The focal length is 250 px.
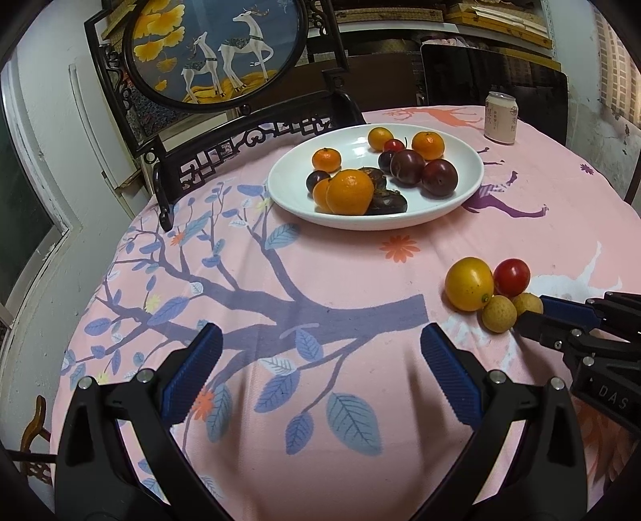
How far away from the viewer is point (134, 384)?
57 mm

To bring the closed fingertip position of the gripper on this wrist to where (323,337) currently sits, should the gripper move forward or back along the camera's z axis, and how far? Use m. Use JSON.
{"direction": "forward", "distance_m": 0.032}

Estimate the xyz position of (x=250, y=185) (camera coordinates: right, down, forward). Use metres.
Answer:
(-0.103, -0.101, 0.343)

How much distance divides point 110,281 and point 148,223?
0.431ft

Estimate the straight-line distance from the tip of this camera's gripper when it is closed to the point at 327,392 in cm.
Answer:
5.1

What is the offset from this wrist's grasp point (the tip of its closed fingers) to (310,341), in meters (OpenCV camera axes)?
(-0.007, 0.025, 0.031)

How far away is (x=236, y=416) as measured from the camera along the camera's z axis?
0.423ft

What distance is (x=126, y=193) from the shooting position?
1.012 meters

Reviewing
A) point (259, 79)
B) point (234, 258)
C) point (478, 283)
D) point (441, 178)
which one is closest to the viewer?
point (478, 283)

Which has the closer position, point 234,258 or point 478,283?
point 478,283

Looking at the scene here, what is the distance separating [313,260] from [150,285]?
20.5 centimetres

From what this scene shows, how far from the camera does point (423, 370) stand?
0.131m

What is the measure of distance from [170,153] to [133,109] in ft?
4.061

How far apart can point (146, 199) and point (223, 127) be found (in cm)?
121.7

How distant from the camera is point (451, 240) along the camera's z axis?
197mm

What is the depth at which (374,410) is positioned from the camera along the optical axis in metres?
0.121

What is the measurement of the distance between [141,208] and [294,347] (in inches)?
57.26

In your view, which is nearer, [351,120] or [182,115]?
[351,120]

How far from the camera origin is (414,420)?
110 mm

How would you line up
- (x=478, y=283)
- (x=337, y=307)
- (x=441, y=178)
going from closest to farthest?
(x=478, y=283), (x=337, y=307), (x=441, y=178)

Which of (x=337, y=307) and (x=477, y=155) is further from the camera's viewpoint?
(x=477, y=155)

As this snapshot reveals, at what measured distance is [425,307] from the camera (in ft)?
0.527

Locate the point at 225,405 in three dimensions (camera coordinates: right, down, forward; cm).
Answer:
(-6.4, 10.3, 13.5)

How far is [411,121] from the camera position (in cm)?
43.2

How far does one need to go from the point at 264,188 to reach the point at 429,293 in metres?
0.258

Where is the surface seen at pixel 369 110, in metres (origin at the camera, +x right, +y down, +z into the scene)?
(0.226, -0.659, 0.976)

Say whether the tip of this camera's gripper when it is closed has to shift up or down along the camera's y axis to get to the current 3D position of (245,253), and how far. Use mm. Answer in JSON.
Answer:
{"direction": "up", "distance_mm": 35}
